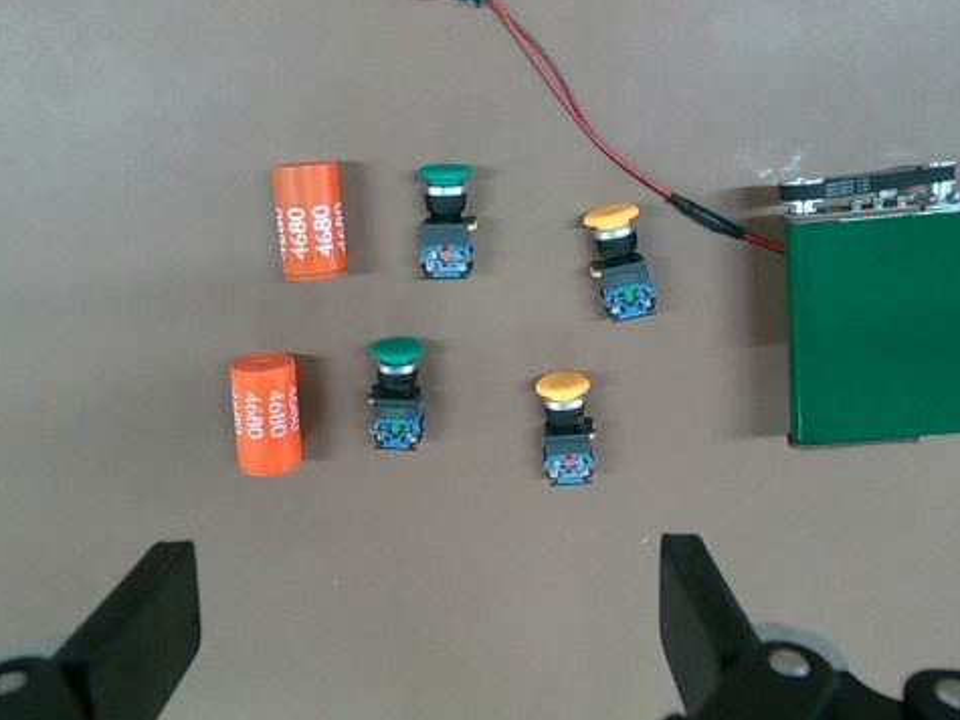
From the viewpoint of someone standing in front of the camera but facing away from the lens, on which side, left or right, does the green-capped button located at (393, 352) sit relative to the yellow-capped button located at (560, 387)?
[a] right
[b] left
[b] left
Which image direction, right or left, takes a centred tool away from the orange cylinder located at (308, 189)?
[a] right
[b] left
[a] right
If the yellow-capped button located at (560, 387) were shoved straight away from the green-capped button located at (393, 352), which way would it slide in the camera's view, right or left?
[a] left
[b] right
[b] right
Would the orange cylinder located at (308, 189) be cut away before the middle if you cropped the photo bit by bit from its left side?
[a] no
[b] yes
[b] yes
